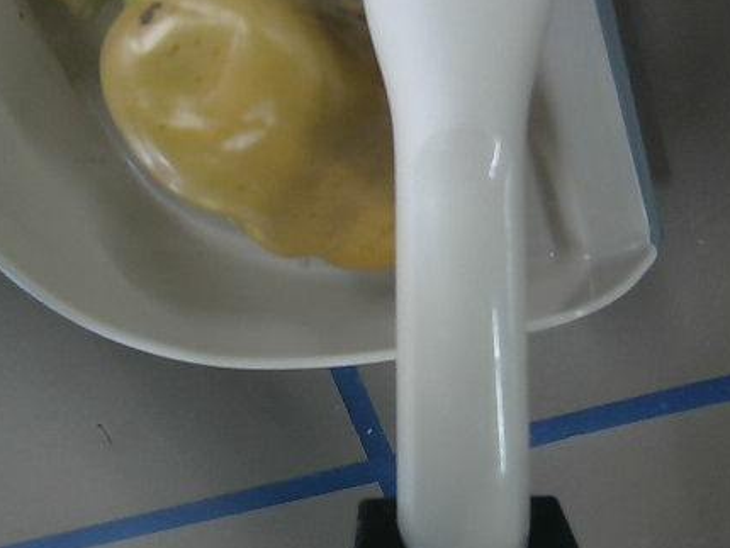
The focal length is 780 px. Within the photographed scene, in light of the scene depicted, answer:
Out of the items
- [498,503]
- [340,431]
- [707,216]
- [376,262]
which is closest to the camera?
[498,503]

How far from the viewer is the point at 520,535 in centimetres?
14.0

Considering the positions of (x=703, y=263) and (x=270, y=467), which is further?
(x=270, y=467)

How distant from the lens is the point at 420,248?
141mm

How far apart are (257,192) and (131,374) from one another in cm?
13.4

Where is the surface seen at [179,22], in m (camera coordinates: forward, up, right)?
(0.181, 0.058, -0.042)

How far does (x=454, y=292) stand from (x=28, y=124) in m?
0.169

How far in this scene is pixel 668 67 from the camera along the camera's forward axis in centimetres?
22.1

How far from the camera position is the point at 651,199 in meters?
0.235

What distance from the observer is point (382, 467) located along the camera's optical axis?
295 mm

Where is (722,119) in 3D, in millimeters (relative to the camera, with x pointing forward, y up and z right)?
(224, 45, 105)

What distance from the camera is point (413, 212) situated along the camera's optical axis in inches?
5.56

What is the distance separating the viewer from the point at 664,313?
251 mm

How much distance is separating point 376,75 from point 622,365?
136 mm

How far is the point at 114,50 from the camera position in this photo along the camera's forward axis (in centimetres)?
18.9

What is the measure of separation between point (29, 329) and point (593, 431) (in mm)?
209

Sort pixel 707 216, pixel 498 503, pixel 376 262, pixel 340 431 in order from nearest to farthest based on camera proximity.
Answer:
pixel 498 503 → pixel 376 262 → pixel 707 216 → pixel 340 431

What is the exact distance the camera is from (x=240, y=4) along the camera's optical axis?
17.8cm

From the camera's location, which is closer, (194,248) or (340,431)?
(194,248)

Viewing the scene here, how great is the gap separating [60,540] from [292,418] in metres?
0.125

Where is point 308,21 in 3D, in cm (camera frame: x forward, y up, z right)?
(18.1, 5.8, -1.3)

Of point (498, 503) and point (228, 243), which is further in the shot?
point (228, 243)

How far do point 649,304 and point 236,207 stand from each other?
0.451 feet
